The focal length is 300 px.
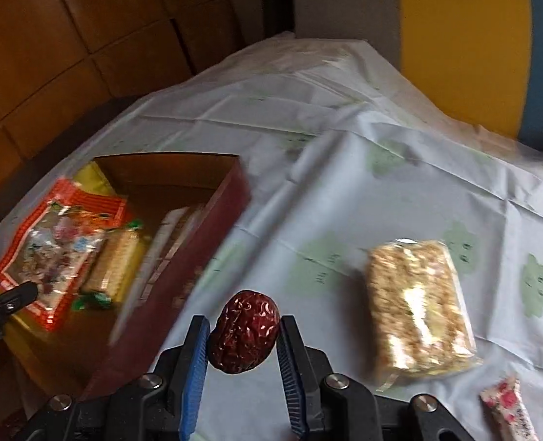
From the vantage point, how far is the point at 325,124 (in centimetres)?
38.7

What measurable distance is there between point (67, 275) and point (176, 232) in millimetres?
146

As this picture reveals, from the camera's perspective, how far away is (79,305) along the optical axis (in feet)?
0.830

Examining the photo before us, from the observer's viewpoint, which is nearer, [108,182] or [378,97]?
[108,182]

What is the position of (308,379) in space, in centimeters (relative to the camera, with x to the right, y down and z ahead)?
(1.1, 4.4, 7.4)

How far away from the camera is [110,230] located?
0.316 m

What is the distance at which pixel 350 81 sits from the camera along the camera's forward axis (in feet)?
1.669

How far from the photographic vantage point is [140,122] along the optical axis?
56.2 centimetres

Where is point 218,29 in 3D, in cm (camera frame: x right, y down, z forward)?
(-22.4, -90.0, 117.8)

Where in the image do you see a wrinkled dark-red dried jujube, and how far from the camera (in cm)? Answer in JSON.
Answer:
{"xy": [244, 339], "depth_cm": 9.9}

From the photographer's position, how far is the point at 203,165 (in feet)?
1.049

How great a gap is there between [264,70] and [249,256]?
506 millimetres

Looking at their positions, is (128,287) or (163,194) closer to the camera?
(128,287)

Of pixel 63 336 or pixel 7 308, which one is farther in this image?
pixel 63 336

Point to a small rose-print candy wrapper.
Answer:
[511, 427]

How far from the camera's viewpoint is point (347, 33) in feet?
2.514

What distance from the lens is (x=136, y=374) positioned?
188 millimetres

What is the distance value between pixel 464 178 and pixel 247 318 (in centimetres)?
29.9

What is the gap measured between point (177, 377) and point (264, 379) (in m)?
0.138
